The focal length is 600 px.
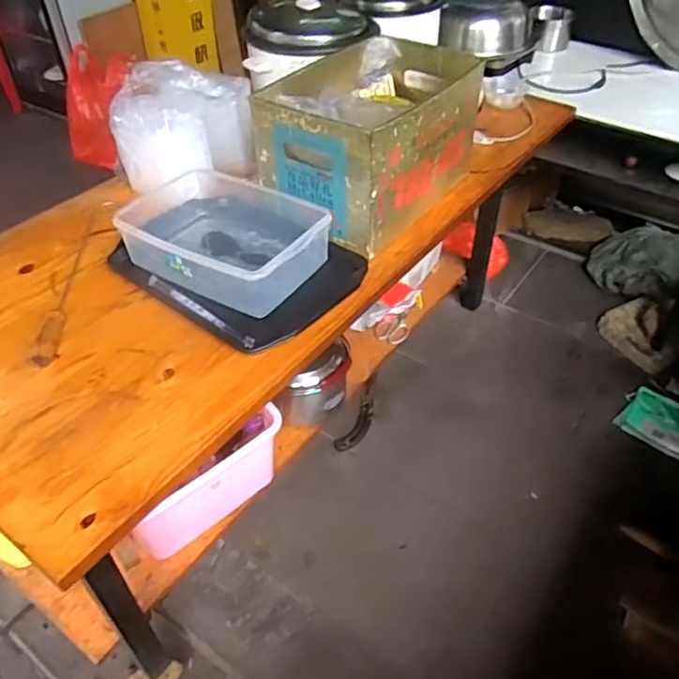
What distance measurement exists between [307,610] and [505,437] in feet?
2.527

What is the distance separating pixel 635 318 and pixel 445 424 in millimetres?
683

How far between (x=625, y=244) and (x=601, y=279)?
0.140m

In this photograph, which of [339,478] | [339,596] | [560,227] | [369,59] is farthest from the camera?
[560,227]

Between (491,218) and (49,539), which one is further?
(491,218)

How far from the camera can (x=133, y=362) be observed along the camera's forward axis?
35.51 inches

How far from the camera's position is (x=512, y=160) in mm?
1338

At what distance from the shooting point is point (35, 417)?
826mm

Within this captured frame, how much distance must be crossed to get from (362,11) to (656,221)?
1.225 m

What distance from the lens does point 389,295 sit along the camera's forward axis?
65.27 inches

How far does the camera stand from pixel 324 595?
4.621 ft

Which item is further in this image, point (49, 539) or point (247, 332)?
point (247, 332)

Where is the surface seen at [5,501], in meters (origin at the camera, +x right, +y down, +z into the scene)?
(-0.402, 0.195, 0.726)

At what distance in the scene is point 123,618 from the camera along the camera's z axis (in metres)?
1.055

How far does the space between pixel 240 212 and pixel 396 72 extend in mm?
451

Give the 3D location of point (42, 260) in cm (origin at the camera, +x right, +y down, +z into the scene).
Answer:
(-52.6, -14.1, 107.0)

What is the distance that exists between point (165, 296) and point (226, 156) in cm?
43.0

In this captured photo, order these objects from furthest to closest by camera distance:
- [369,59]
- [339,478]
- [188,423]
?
[339,478]
[369,59]
[188,423]

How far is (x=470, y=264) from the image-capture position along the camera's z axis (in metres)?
1.945

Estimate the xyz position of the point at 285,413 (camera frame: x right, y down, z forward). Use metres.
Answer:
(-0.131, 0.179, 1.470)

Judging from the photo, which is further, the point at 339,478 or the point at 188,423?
the point at 339,478

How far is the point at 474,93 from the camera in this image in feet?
3.605

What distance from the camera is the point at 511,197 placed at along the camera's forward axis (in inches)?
88.59
